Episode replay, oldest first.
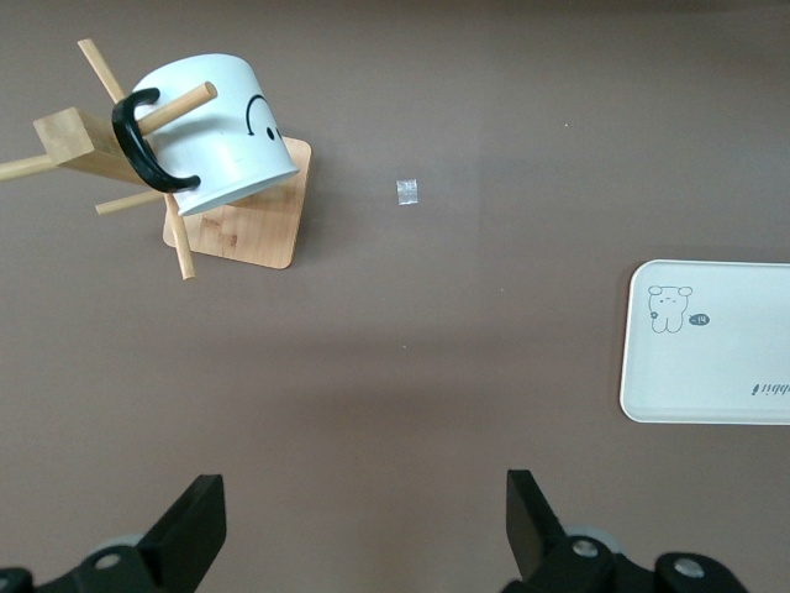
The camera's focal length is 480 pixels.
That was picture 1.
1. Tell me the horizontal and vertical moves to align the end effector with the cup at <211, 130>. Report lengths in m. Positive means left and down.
(+0.113, -0.161)
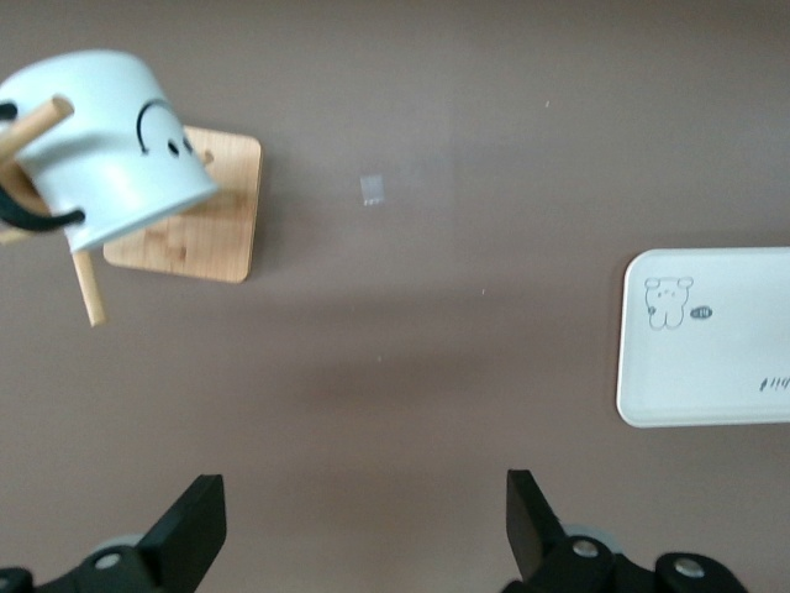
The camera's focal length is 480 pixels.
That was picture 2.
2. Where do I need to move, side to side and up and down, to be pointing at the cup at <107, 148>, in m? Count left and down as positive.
(+0.146, -0.135)
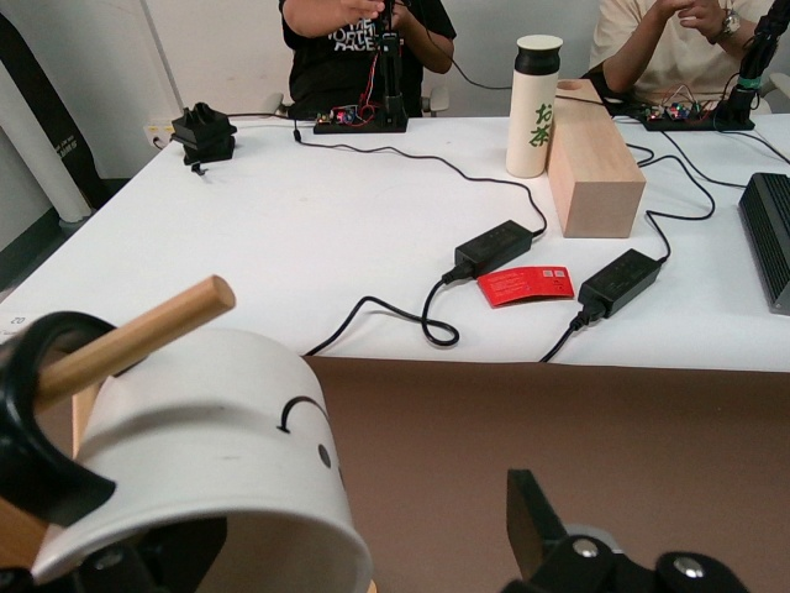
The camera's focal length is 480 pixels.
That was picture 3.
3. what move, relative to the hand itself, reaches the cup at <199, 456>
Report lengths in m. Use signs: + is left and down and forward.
(+0.045, -0.023, -0.032)
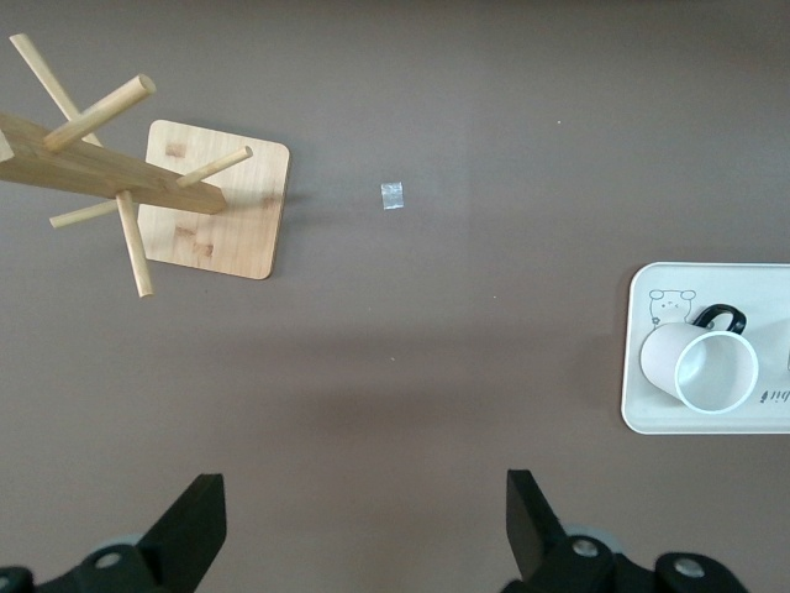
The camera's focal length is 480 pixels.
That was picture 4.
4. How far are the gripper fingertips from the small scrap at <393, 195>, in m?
0.448
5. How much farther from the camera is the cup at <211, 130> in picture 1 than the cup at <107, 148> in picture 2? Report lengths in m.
0.060
